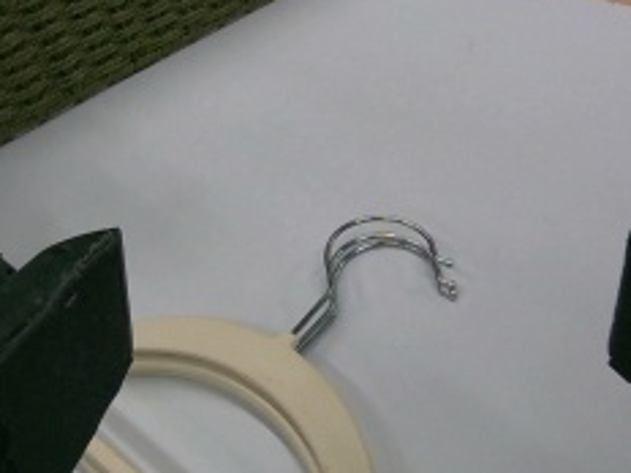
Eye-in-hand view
Input: How much extra distance from the camera does point [150, 441] have compared with point [88, 338]?
A: 19 millimetres B: 36 millimetres C: 137 millimetres D: 70 millimetres
Output: C
Input: Please report the distance between the lens and point [597, 169].
A: 162 millimetres B: 92 millimetres C: 285 millimetres
Output: C
Input: Work out how far point [314, 368] is from the camera's viewpoint.
A: 230 millimetres B: 435 millimetres
Output: A
Input: quick q: point [183, 411] under 100 millimetres from the cam?
A: Yes B: No
Output: B
Input: the depth at point [469, 392]?
A: 141 millimetres B: 213 millimetres
Output: B
Input: Checking: how far is point [597, 308] from my camera right now?
A: 139 millimetres B: 380 millimetres C: 230 millimetres D: 84 millimetres
Output: C
Input: In three-dimensional space, how far apart are point [183, 411] and point [88, 338]?
A: 106 millimetres B: 153 millimetres
Output: B
